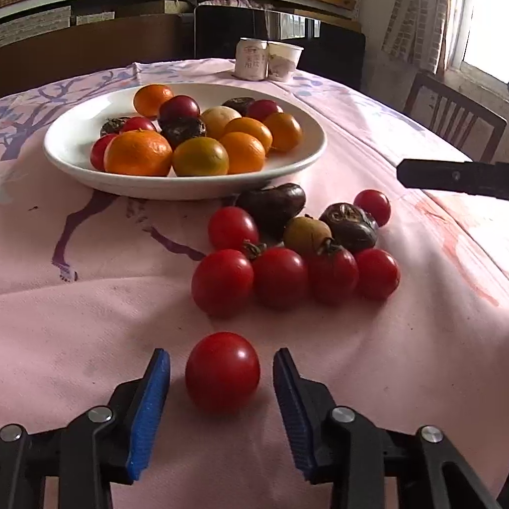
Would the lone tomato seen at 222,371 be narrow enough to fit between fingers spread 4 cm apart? Yes.
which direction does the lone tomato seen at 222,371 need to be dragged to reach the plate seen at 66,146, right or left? left
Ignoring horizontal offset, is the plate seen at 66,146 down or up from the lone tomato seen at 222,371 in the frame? up
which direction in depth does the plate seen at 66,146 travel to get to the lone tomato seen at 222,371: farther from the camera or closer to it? closer
